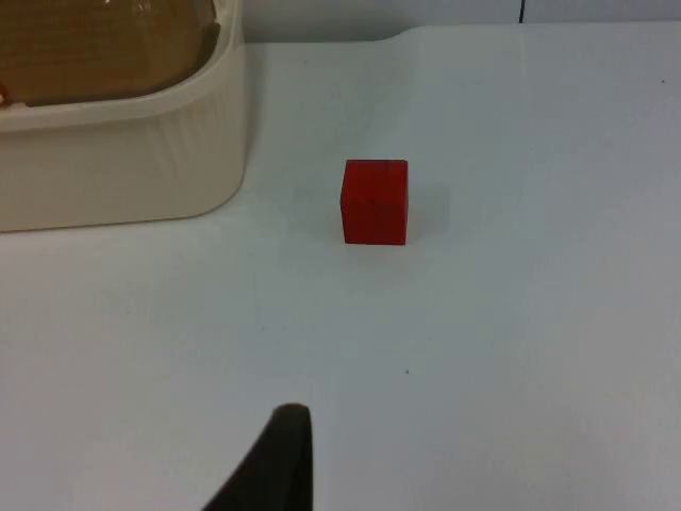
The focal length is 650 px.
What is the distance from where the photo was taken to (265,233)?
0.53 metres

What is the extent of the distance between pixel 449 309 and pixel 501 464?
0.12 meters

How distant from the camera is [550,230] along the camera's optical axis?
0.51 meters

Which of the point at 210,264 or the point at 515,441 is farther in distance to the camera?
the point at 210,264

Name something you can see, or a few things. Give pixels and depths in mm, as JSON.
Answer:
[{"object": "block", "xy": [376, 200], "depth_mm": 475}, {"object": "box", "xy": [123, 148], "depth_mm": 484}]

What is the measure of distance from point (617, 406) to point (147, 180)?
37.5 cm

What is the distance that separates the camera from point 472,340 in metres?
0.45

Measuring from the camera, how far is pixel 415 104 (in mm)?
629

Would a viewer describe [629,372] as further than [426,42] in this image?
No

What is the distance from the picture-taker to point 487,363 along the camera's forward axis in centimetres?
43.6

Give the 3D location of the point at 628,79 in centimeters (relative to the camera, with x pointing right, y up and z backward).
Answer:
(27.5, 18.6, -62.4)

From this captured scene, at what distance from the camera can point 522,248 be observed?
499 millimetres

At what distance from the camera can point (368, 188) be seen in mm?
481

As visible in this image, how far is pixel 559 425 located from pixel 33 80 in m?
0.41

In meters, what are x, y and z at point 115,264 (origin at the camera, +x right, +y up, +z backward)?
(-0.180, 0.008, -0.526)

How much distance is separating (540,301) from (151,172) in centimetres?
30.8

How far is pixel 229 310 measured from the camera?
19.08 inches

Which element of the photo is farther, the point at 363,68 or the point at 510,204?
the point at 363,68
